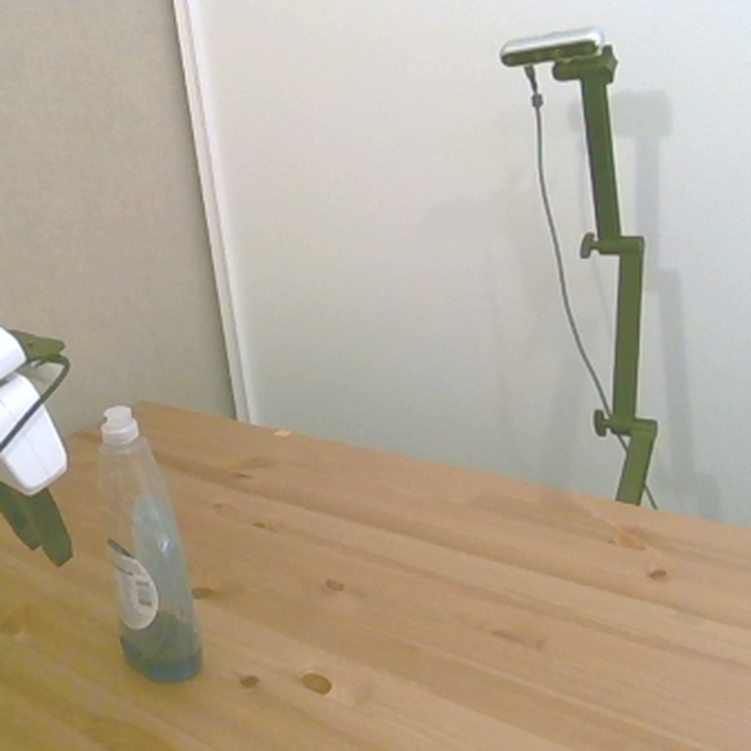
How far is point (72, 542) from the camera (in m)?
0.680
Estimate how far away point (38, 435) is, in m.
0.597
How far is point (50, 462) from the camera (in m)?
0.601
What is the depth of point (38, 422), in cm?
59.7
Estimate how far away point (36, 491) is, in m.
0.647
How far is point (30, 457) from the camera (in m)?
0.593
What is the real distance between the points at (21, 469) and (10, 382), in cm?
5.9
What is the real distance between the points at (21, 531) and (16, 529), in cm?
0.5
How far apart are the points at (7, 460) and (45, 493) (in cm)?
7.9
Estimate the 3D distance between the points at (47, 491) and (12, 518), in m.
0.097
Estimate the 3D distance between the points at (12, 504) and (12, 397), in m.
0.177
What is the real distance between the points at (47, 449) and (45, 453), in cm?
0.3
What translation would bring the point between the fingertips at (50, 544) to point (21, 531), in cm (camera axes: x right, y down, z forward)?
-2.9, -0.6, 1.9
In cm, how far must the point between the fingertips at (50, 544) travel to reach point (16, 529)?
3.7
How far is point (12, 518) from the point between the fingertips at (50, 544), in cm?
4.2
